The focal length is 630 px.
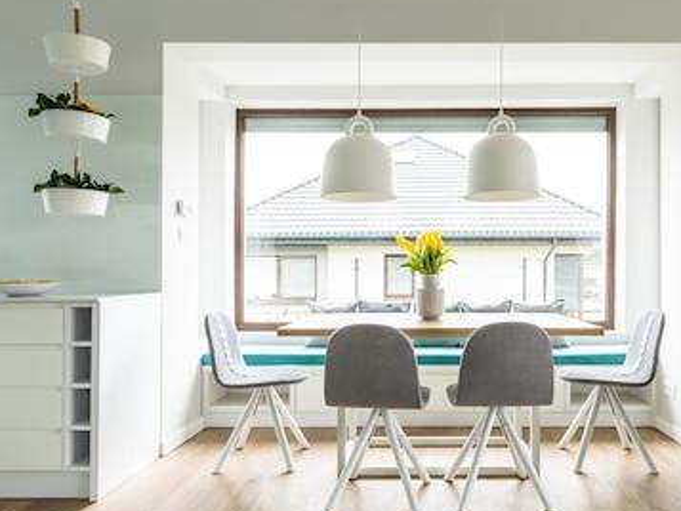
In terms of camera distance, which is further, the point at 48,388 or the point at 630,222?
the point at 630,222

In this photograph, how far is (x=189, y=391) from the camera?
4.10m

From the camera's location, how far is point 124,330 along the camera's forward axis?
3.22 metres

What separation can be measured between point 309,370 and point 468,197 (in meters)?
1.65

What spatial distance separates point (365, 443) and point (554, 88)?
3017mm

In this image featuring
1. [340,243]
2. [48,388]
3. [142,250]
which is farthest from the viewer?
[340,243]

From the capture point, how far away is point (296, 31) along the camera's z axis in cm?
366

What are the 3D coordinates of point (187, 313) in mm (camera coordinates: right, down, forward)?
(-963, 378, 4125)

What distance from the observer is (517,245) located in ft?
15.9

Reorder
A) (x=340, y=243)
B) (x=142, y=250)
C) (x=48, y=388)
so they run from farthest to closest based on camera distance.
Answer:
(x=340, y=243) → (x=142, y=250) → (x=48, y=388)

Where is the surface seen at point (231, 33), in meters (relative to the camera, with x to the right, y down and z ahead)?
(-0.60, -1.25, 3.69)

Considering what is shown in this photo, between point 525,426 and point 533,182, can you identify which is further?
point 525,426

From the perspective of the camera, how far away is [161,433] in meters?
3.66

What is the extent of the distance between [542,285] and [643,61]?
1.78m

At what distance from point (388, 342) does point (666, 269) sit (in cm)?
229

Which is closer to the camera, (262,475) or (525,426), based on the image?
(262,475)

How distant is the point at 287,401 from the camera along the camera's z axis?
13.9 feet

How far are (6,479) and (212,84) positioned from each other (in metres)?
2.78

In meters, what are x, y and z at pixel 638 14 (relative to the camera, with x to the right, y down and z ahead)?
(1.69, -1.37, 3.47)

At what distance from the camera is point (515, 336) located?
2554 millimetres

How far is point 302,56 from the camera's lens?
12.7 ft

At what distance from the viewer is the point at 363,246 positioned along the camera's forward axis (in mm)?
5006

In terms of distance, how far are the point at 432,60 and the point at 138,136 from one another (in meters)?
1.78
